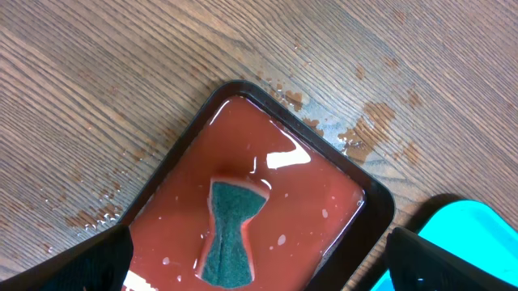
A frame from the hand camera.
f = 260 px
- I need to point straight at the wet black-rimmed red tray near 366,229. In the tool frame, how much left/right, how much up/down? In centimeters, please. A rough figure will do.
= right: 10, down: 11
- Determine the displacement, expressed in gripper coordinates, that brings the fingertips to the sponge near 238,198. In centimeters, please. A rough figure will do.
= left: 2, down: 6, forward: 11
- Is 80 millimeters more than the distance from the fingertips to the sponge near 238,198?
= no
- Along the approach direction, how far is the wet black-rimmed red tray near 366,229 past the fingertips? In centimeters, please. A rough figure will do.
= 12
